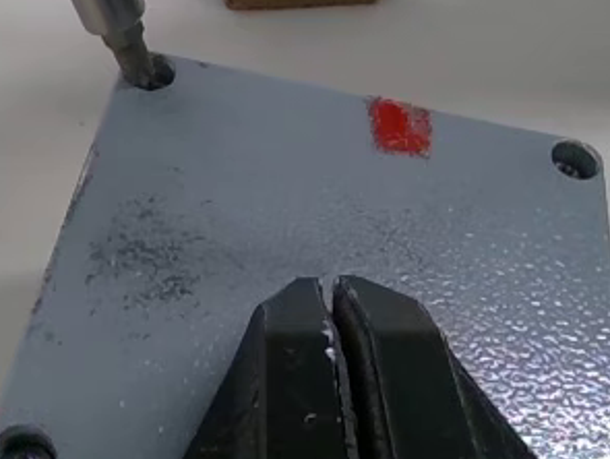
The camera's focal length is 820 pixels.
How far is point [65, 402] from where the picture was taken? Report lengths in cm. 8.8 centimeters
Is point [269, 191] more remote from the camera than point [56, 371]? Yes
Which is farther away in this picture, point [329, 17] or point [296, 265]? Point [329, 17]
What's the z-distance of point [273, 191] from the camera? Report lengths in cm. 11.1 centimeters
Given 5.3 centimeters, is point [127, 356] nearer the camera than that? No
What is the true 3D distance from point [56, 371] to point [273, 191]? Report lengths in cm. 3.8 centimeters
